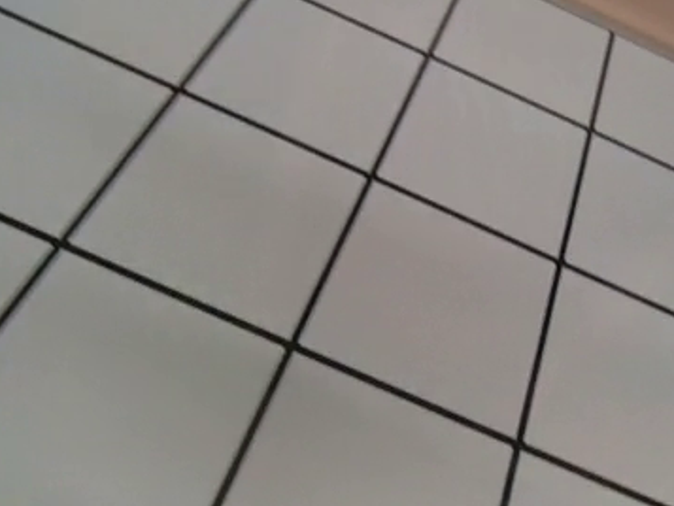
Input: Give me the depth of the spot at pixel (106, 212). Answer in cm. Return JSON.
Output: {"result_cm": 31}
Input: Give me the depth of the spot at pixel (438, 293). Answer in cm. Return JSON.
Output: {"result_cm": 33}
Input: Give me the depth of the spot at pixel (134, 274). Answer in cm. Return JSON.
Output: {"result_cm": 30}
Input: Give me the depth of the spot at pixel (148, 337). Answer in cm. Return JSON.
Output: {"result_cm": 29}
Input: Give me the depth of the spot at pixel (363, 114). Answer in cm. Return JSON.
Output: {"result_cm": 38}
Input: Give me the depth of the spot at pixel (391, 489). Answer in cm. Return JSON.
Output: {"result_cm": 27}
Input: How far apart, point to point, are the spot at pixel (363, 114) and the spot at pixel (438, 293)? Answer in cm. Return JSON.
Output: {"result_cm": 11}
Input: What's the range from the camera to the spot at pixel (514, 199)? Answer in cm. Return JSON.
Output: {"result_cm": 37}
